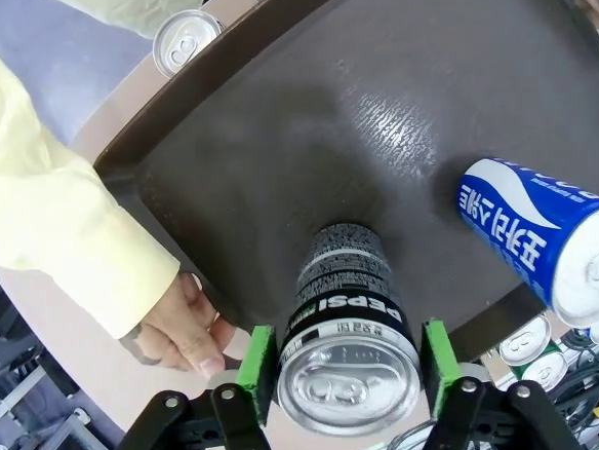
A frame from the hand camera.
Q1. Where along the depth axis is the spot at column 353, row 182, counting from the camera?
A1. 24.1 cm

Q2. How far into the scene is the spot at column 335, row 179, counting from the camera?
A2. 24.2 cm

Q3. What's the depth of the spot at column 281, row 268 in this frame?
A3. 26.6 cm

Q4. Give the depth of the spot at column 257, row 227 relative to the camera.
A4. 25.7 cm

